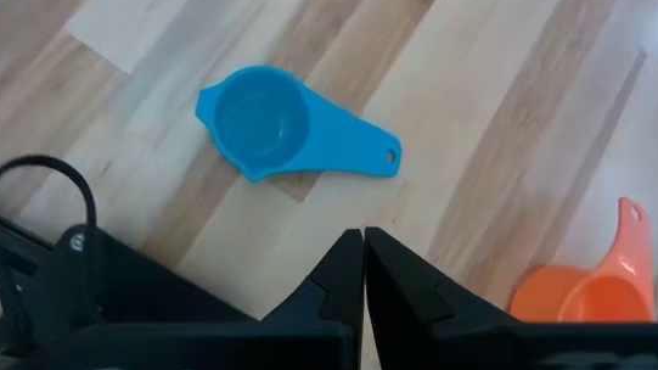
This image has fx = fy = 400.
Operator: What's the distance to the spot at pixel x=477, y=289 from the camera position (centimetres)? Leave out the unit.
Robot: 29.8
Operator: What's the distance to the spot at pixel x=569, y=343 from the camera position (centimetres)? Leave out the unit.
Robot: 3.6
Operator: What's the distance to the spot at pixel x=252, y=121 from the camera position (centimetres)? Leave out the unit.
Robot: 24.3
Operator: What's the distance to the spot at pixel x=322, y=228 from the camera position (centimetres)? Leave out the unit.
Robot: 26.3
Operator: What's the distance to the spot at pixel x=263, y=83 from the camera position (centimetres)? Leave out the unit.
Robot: 22.9
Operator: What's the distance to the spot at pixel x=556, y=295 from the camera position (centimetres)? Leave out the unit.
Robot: 27.0
